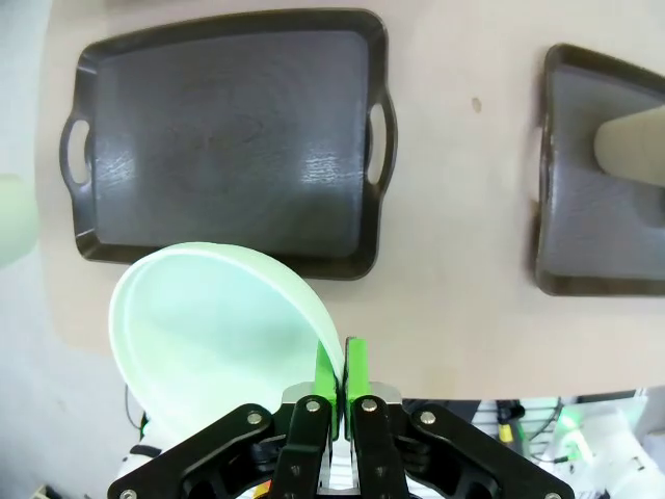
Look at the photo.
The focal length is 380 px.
depth from camera for the spot at pixel 255,359
No need to be exact. Answer: Around 0.18 meters
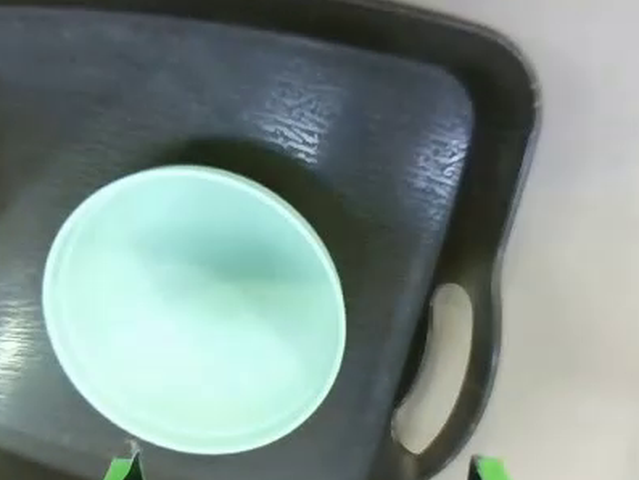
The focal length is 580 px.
depth from camera for the mint bowl near 195,310
No need to be exact. Answer: Around 0.25 meters
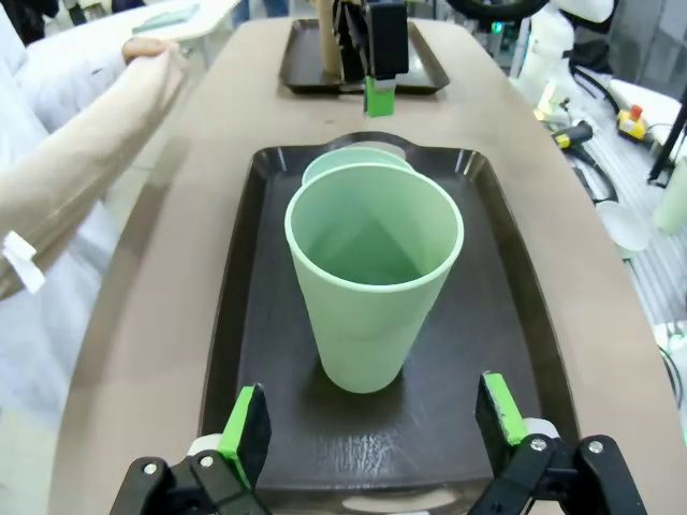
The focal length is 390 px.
depth from camera for the spot at pixel 17,349
No need to be exact. Answer: Around 0.29 meters
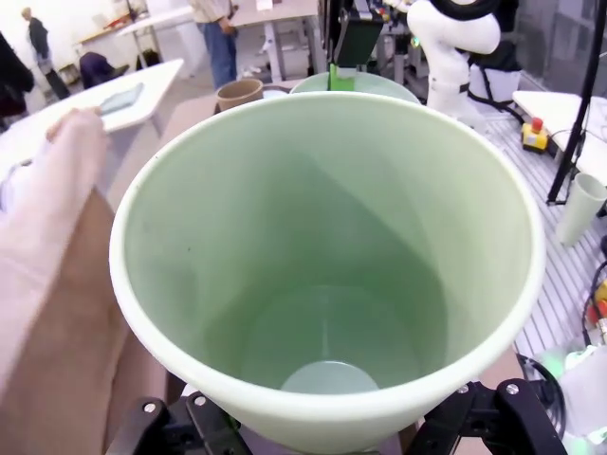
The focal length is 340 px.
depth from camera for the spot at pixel 113,82
No need to be exact. Answer: Around 1.34 meters
